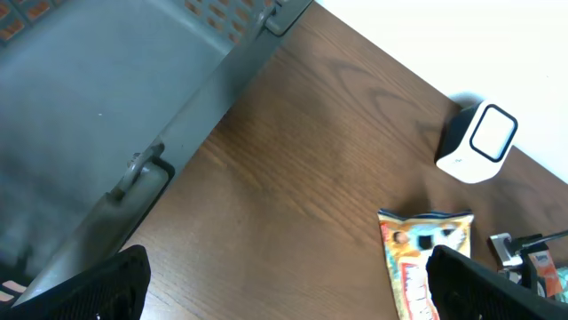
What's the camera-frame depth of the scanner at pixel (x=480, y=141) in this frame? 46.9 cm.
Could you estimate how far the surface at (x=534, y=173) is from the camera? 59.2 cm.
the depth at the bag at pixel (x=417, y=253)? 45.6 cm.
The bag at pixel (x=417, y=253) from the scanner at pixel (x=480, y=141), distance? 21.0 cm.
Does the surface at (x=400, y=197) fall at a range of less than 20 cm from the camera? Nope.
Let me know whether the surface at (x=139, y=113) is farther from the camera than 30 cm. Yep.
